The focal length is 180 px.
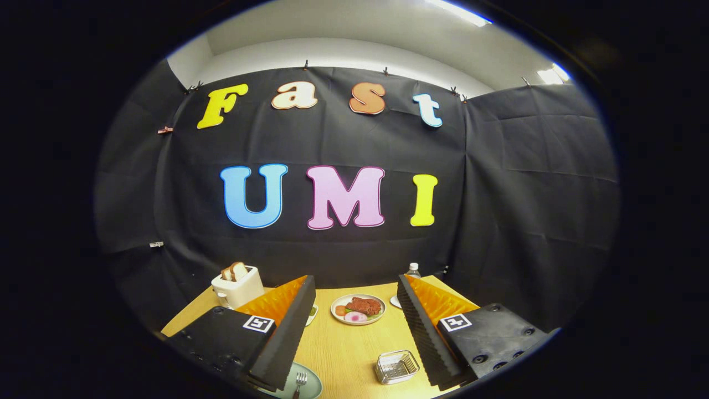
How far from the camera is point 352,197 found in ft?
2.694

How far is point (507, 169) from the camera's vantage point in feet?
2.504

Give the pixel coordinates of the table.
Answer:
(343,346)

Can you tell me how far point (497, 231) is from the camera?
0.814 metres

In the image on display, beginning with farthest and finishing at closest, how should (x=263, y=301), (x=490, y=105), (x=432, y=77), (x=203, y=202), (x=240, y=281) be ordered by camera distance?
(x=432, y=77)
(x=490, y=105)
(x=203, y=202)
(x=240, y=281)
(x=263, y=301)

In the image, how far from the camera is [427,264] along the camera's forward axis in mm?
1013

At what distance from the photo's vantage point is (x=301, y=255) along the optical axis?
31.34 inches

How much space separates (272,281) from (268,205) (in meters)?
0.450

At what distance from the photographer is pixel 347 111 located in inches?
30.35

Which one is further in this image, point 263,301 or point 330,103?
point 330,103

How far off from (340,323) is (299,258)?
0.403 m

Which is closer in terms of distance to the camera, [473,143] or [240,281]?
[240,281]

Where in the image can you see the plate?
[307, 385]

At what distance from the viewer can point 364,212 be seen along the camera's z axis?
846mm

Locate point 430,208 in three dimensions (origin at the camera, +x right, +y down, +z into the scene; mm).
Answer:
(395, 7, 955)

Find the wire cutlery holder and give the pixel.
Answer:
[396, 366]

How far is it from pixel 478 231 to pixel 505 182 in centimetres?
37.6

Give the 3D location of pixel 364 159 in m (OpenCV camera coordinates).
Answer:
(0.024, -0.251, 0.818)

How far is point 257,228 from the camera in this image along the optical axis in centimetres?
73.3

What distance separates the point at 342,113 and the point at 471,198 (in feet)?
3.053
